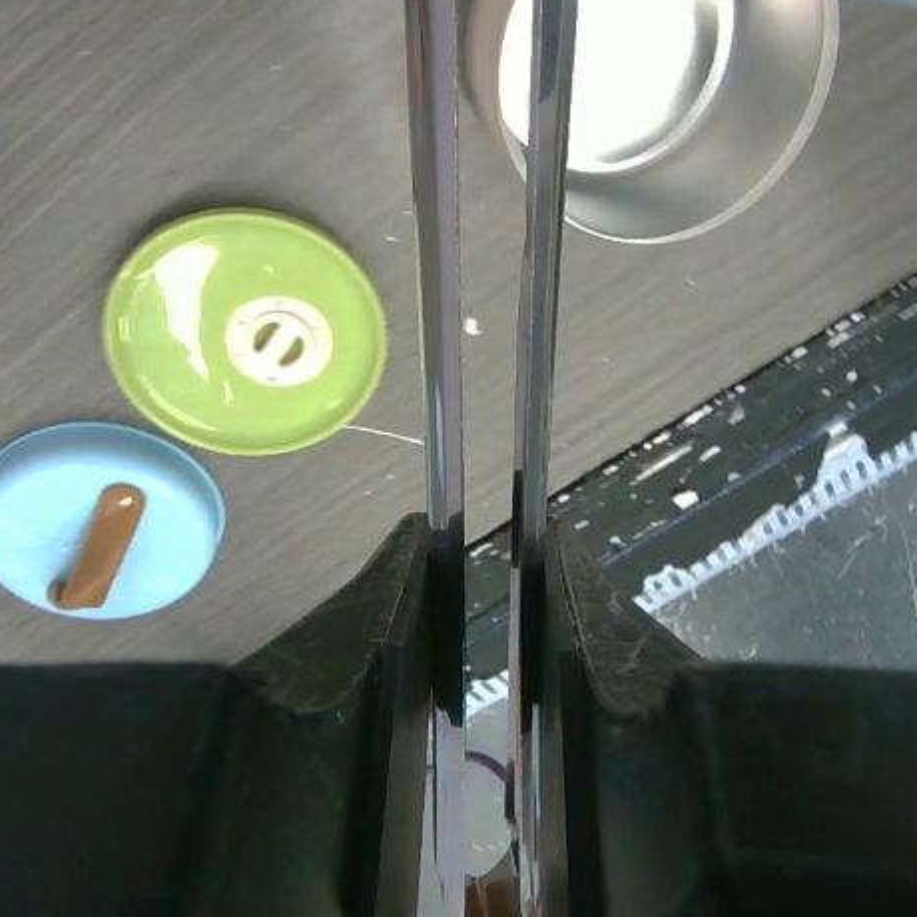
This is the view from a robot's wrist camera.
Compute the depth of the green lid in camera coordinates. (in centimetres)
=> 32.9 centimeters.
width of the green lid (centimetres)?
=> 11.4 centimeters.
